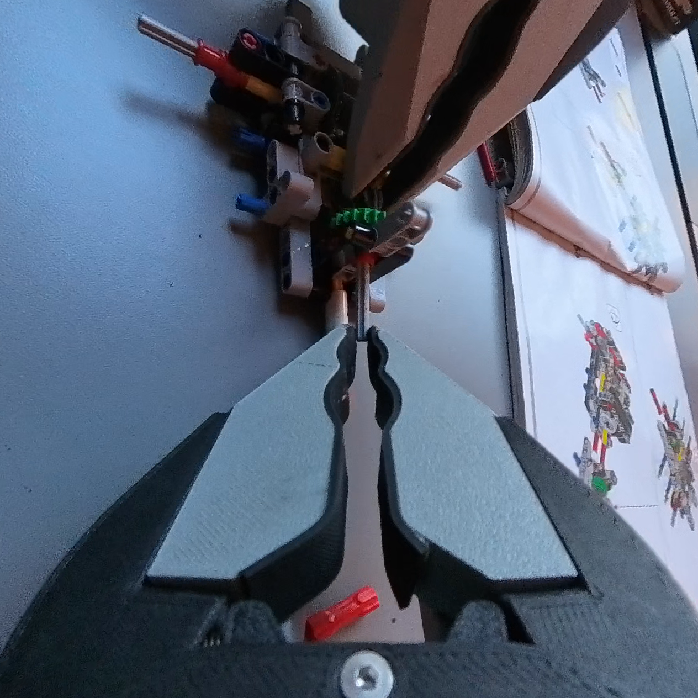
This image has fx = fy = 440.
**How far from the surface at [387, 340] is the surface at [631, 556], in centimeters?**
7.5

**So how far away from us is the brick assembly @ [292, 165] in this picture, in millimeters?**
148

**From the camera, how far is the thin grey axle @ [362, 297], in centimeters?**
14.5

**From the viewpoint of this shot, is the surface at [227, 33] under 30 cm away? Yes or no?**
yes

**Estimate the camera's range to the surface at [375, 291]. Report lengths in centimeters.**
16.6

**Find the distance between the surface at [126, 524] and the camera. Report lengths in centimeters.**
7.1

